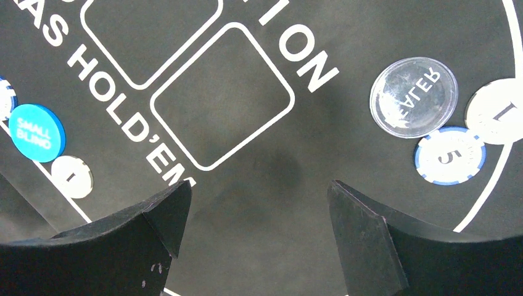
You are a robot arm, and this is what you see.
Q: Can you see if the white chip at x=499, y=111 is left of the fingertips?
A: no
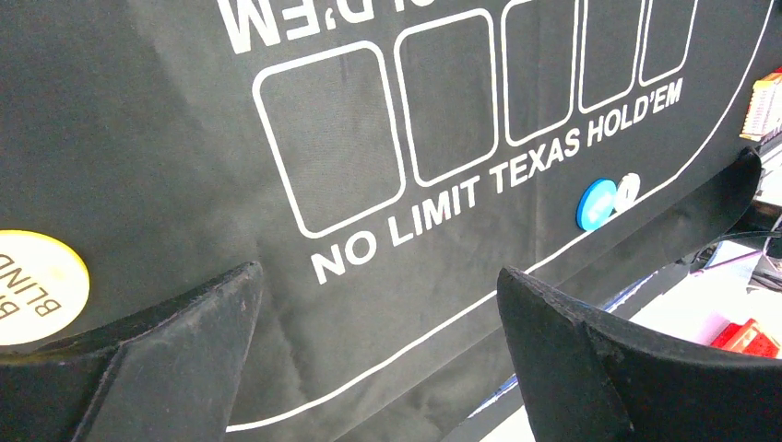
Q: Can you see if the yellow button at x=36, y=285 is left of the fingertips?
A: yes
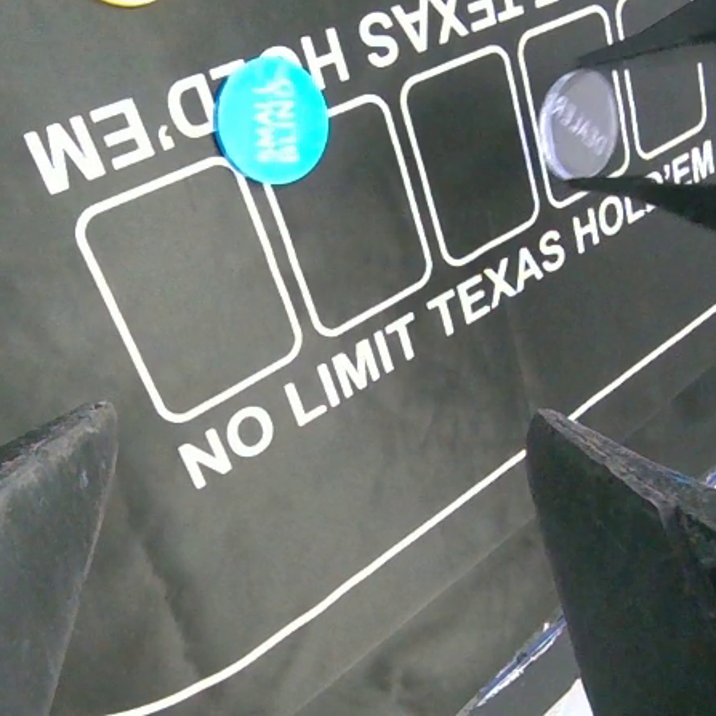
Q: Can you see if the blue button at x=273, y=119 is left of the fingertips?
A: yes
